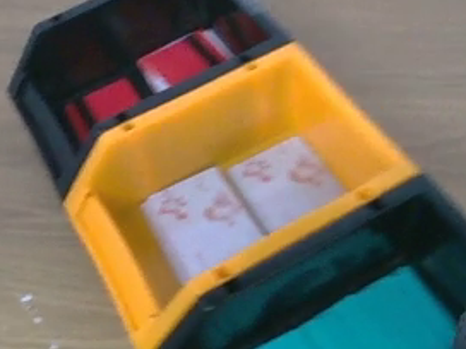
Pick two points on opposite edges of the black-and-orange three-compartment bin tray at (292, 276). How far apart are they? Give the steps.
True size ≈ 18.2 cm
Edges: (129, 333), (384, 134)
Apparent size = √((384 − 129)² + (333 − 134)²) = 323 px
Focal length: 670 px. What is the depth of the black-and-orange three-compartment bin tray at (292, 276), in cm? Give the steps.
Depth = focal length × true size / apparent size = 670 × 18.2 / 323 = 37.8 cm
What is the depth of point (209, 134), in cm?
44.2
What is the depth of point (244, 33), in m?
0.48
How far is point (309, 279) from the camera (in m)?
0.37
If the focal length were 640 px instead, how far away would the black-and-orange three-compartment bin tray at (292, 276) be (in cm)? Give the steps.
Depth = focal length × true size / apparent size = 640 × 18.2 / 323 = 36.1 cm
